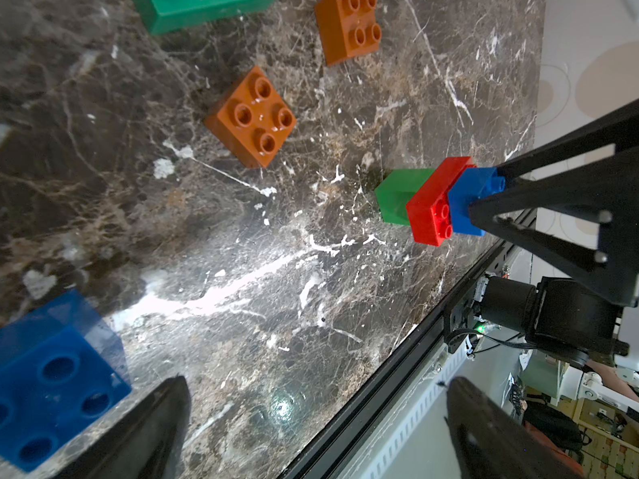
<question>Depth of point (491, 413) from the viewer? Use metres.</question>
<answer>0.075 m.</answer>
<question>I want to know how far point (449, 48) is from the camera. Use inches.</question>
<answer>10.6 in.</answer>
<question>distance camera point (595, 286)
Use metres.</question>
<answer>0.135 m.</answer>
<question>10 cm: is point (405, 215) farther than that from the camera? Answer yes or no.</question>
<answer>Yes.</answer>
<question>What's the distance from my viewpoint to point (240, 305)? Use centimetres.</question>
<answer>16.2 cm.</answer>
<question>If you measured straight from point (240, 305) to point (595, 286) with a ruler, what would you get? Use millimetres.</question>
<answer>185 mm.</answer>
